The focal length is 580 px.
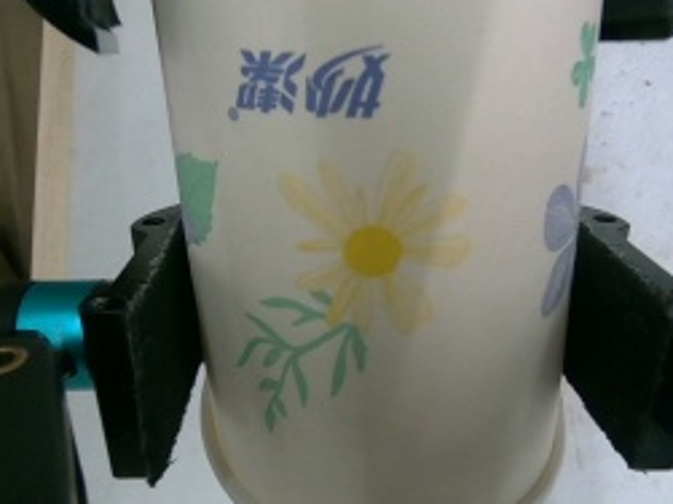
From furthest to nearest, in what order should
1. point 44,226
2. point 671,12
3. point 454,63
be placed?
point 44,226 → point 671,12 → point 454,63

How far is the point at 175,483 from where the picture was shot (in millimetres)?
177

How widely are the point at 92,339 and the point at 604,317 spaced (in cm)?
7.5

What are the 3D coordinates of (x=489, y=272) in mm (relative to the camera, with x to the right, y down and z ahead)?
(20, 3, 77)

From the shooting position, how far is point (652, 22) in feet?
0.28

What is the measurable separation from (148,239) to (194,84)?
3.1 cm

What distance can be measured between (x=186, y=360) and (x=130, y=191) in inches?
4.84

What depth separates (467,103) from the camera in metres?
0.07

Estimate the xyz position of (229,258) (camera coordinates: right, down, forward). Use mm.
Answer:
(-15, 1, 80)

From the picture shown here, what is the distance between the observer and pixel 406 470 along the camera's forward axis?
0.273 ft

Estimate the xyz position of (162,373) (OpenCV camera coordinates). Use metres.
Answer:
(-0.026, 0.018, 0.084)

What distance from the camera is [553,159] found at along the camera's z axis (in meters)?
0.08

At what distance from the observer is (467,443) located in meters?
0.08

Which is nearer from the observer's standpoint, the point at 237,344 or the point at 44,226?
the point at 237,344

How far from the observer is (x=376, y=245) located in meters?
0.07

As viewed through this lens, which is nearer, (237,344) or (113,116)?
(237,344)

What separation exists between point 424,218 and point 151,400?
0.149 ft

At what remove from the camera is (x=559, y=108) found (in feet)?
0.24

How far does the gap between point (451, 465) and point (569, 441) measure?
126 mm

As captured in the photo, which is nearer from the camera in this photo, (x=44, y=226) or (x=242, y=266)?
(x=242, y=266)

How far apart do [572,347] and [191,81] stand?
7.4cm

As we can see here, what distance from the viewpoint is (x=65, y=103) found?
0.21m

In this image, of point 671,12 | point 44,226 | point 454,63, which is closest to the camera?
point 454,63
